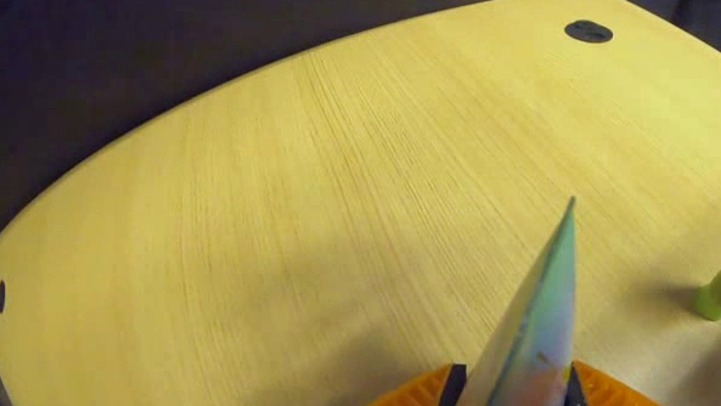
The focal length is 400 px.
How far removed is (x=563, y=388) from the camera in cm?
9.2

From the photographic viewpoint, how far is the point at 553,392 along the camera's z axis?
0.09 meters

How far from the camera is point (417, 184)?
250mm

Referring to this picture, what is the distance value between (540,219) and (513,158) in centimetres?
5.8

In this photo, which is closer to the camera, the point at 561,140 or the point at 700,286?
the point at 700,286

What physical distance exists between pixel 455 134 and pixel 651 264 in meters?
0.17

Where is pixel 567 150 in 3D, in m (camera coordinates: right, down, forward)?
(0.146, -0.044, 0.247)

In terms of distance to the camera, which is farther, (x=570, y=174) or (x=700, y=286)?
(x=570, y=174)

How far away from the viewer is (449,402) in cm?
10.6

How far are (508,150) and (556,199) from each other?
2.21 inches

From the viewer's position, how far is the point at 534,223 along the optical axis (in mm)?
216

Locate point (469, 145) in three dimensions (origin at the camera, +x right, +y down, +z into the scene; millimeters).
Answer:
(76, -47, 265)

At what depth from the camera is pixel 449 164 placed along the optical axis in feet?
0.84

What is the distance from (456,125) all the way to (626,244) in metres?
0.16

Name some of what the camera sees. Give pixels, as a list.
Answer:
- flat sachet [514, 368]

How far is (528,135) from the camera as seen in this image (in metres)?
0.26

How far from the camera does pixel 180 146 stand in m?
0.32
